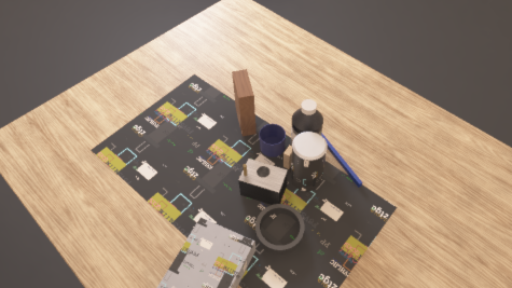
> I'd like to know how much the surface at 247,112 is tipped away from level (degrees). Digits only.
90
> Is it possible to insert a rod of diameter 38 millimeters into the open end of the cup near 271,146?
Yes.
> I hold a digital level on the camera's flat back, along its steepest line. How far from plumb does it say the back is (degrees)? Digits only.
54
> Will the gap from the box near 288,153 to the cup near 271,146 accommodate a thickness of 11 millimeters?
Yes.
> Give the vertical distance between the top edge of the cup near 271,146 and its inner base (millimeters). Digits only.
44
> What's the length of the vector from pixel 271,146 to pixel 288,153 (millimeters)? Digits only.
45
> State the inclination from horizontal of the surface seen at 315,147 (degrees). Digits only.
0
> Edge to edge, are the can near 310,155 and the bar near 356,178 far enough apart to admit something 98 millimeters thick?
No.
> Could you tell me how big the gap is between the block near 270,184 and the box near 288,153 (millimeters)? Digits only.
38
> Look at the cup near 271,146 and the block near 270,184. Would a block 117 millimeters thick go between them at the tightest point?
No.
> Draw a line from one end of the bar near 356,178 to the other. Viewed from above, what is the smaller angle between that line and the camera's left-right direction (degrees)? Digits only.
62
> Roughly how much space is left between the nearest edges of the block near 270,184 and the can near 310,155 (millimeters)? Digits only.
11
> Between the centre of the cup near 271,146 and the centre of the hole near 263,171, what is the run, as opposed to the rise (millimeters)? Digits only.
105
